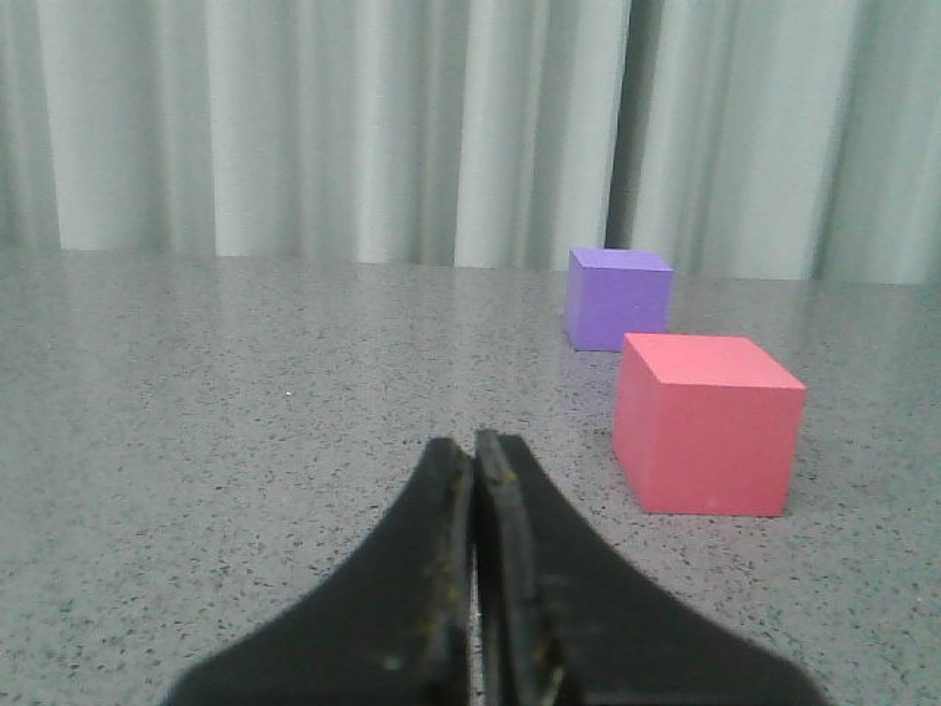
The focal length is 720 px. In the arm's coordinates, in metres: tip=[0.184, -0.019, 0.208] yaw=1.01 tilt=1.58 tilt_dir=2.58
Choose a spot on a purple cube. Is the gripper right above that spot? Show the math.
Purple cube: at (619, 287)
Going straight down, the gripper lands: below the picture
Gap right in the picture ≈ 0.109 m
Gap up in the picture ≈ 0.359 m
Picture right, in the arm's axes = (cos(yaw), sin(yaw)) = (cos(1.01), sin(1.01)) = (0.532, 0.847)
Picture up, in the arm's axes = (-sin(yaw), cos(yaw)) = (-0.847, 0.532)
Move = gap right × picture right + gap up × picture up = 0.109 × (0.532, 0.847) + 0.359 × (-0.847, 0.532) = (-0.246, 0.283) m
New position = tip + move = (0.184, -0.019) + (-0.246, 0.283) = (-0.062, 0.264) m
Distance to move = √((-0.246)² + 0.283²) = 0.375 m
Lined up (within 0.02 m)? 0.375 ≥ 0.02, so no
